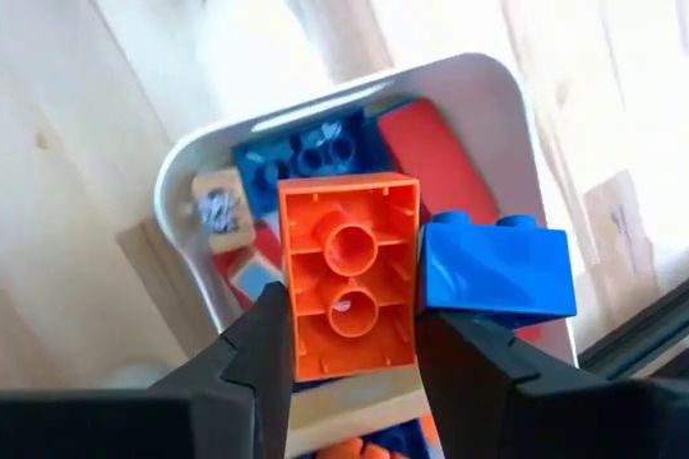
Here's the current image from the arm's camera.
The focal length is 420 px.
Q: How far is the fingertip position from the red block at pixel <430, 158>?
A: Around 94mm, I'd say.
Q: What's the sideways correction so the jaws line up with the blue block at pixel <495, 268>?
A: 28mm right, more or less.
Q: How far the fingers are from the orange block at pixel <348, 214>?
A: The orange block at pixel <348, 214> is 25mm away.
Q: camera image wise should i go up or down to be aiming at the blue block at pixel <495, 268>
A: Go up to aim at the blue block at pixel <495, 268>.
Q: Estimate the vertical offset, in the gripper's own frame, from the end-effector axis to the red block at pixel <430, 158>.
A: For the arm to point straight at the red block at pixel <430, 158>, its up/down shift in the tool frame is 22mm up.
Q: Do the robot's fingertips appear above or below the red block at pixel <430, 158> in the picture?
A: The robot's fingertips appear below the red block at pixel <430, 158> in the picture.
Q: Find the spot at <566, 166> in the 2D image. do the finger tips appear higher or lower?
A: In the 2D image, the finger tips appear lower than the spot at <566, 166>.
